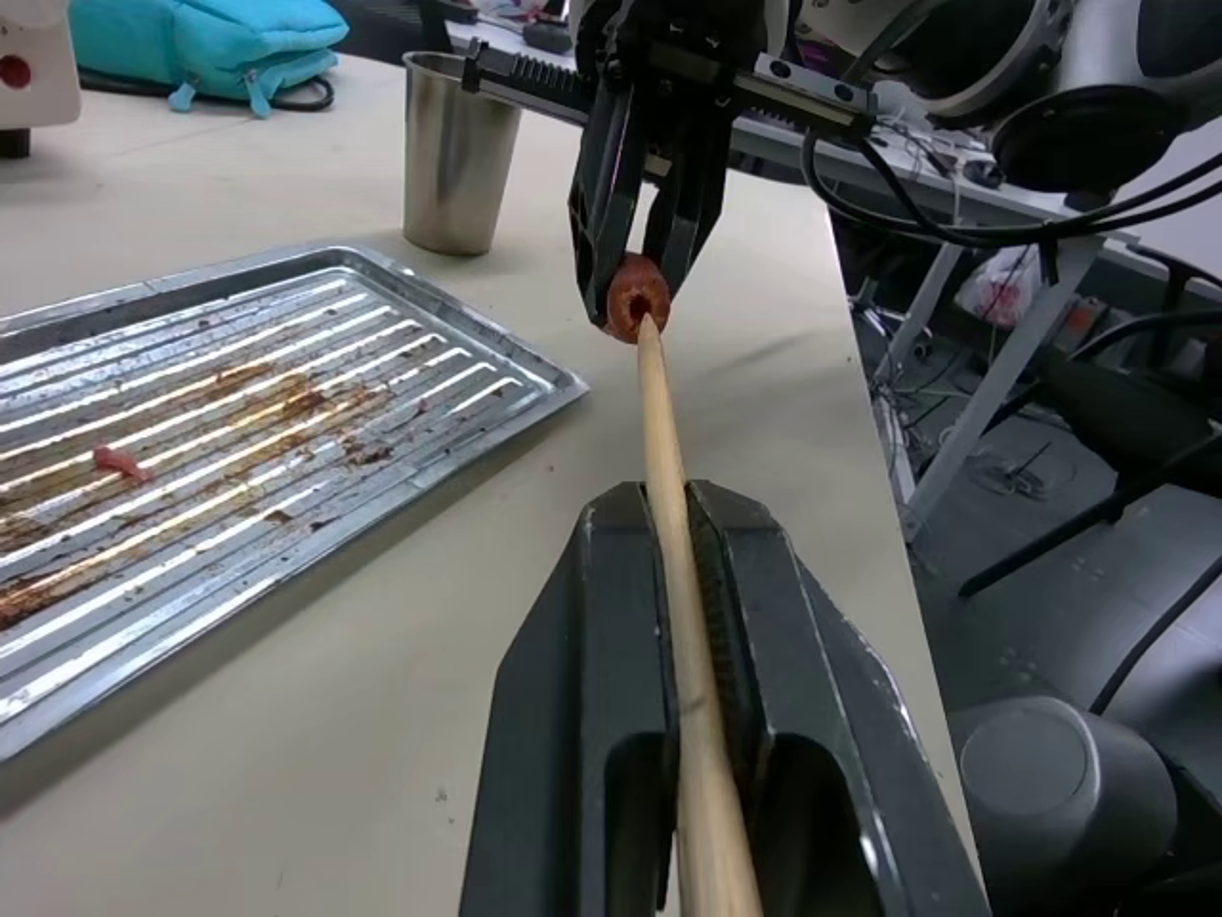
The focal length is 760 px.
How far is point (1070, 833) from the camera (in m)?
0.322
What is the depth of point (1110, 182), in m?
0.308
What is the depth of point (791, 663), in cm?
6.4
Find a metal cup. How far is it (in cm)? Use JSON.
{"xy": [461, 132], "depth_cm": 36.8}
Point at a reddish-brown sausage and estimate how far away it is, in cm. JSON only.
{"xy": [638, 291], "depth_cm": 18.8}
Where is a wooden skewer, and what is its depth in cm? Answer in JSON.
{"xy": [715, 854], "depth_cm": 6.1}
